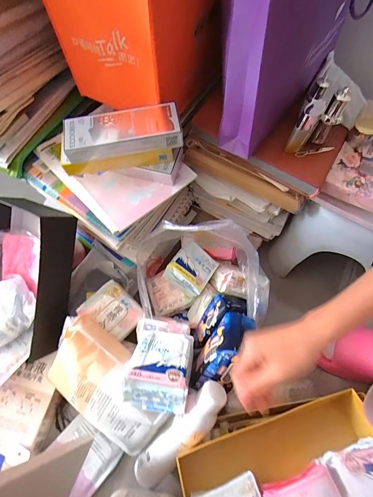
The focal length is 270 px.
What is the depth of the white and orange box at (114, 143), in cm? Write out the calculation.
Opposite edges: (61, 149), (181, 130)
Real size ≈ 20.3 cm
Apparent size = √((181 - 61)² + (149 - 130)²) = 121 px
Distance from the camera = focal length × real size / apparent size = 270 × 20.3 / 121 = 45.3 cm
